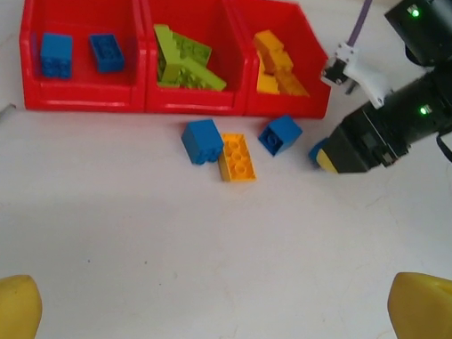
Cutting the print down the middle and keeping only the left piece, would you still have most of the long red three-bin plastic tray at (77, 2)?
yes

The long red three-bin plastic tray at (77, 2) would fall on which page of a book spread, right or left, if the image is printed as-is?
left

